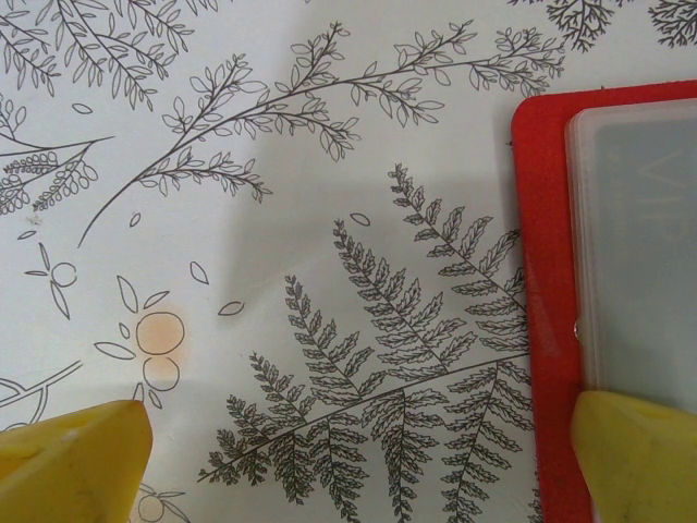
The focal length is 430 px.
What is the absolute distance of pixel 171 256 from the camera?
0.11 meters

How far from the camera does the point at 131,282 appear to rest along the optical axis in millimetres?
108

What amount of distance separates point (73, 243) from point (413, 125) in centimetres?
9.3

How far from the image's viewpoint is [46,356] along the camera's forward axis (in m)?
0.11

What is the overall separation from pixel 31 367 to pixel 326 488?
0.08 metres

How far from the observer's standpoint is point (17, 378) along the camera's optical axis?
109 millimetres

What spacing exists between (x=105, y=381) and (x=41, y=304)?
2.7 cm

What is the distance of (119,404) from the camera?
0.09m

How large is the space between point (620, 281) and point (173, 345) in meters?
0.11

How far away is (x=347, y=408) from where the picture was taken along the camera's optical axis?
0.336 feet

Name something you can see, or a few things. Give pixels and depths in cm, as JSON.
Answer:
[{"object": "printed ferns", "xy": [403, 316], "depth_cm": 10.2}]

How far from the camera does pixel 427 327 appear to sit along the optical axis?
10.2 cm

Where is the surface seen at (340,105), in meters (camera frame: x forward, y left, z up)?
(0.106, 0.003, 0.039)

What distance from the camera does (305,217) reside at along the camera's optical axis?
0.346ft

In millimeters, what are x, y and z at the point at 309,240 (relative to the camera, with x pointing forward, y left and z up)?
(105, 10, 5)
